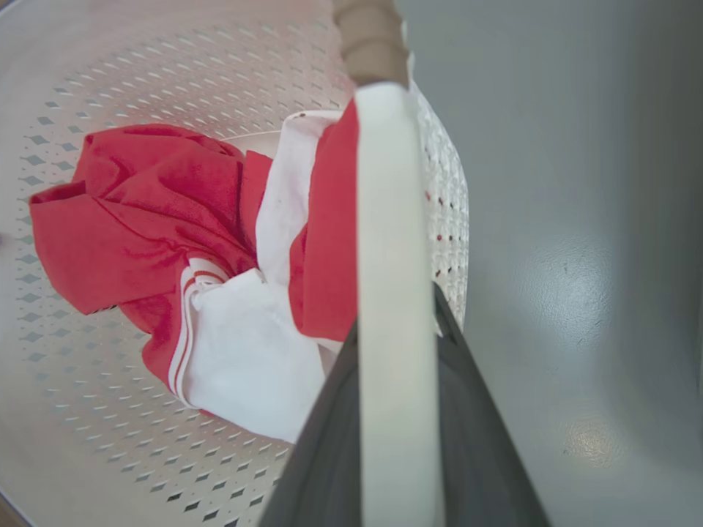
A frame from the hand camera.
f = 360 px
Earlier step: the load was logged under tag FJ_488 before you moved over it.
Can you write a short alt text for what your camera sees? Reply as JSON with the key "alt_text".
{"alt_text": "Red and white clothing in a pale perforated basket on a grey surface, seen from above"}
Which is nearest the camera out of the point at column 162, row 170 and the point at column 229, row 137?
point at column 162, row 170
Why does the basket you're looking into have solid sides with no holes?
It doesn't; its sides have holes.
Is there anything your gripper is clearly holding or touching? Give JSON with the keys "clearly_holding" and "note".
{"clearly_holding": null, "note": "A pale bar blocks much of the view of the gripper area, so contact can't be confirmed"}
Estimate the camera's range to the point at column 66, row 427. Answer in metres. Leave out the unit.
0.219
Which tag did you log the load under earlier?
I logged the load under tag FJ_488.
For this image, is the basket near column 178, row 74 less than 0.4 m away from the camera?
yes
